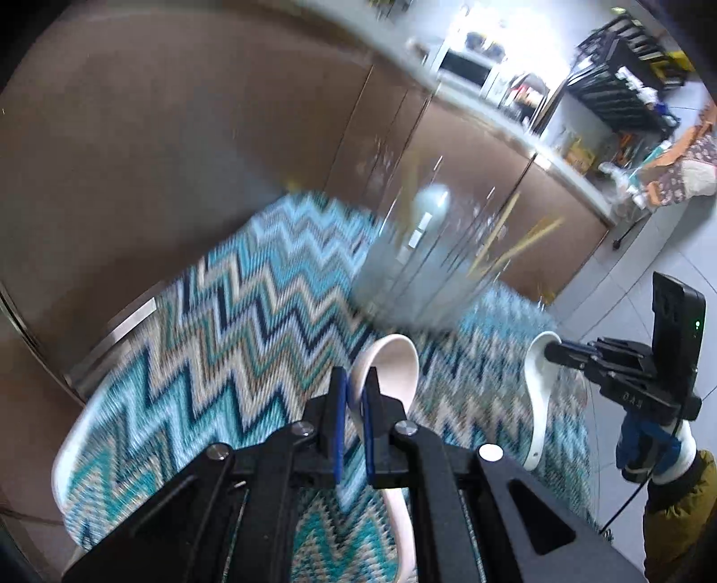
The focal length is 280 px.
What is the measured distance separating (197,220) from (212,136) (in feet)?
0.318

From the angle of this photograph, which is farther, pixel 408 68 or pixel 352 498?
pixel 408 68

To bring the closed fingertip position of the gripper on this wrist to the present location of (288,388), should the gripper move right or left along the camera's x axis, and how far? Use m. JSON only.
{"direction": "left", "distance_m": 0.054}

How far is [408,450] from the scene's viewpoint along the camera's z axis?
7.1cm

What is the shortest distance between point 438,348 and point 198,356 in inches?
9.80

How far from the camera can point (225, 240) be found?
1.084 feet

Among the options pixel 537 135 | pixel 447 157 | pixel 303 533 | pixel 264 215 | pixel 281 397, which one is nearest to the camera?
pixel 303 533

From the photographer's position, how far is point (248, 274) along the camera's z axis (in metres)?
0.276

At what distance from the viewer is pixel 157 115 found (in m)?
0.134

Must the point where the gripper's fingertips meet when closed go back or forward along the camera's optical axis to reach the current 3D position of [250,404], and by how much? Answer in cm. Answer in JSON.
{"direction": "forward", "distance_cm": 6.0}

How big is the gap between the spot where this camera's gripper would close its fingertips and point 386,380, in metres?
0.021

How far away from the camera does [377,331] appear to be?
0.290 metres

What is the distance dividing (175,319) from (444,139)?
1033 millimetres

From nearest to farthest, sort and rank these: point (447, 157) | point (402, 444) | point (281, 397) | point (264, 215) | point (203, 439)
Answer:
point (402, 444), point (203, 439), point (281, 397), point (264, 215), point (447, 157)

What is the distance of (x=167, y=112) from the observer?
14.0 centimetres

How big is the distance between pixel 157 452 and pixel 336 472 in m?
0.160

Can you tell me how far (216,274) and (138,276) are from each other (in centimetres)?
8.7

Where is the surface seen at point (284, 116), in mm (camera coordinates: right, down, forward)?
(-88, -232, 280)

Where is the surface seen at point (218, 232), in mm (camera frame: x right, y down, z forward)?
(-171, -88, 308)

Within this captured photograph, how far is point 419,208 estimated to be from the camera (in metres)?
0.228

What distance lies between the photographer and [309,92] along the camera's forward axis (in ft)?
0.925

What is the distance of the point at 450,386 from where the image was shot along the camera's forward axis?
27.1cm

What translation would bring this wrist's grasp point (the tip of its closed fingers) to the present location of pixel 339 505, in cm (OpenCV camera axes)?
(-1.1, 11.2, 2.9)

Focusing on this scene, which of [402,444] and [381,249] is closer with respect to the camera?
[402,444]

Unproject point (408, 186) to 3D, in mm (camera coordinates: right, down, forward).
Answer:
(43, -92, 202)

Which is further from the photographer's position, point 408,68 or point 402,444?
point 408,68

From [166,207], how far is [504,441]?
423 mm
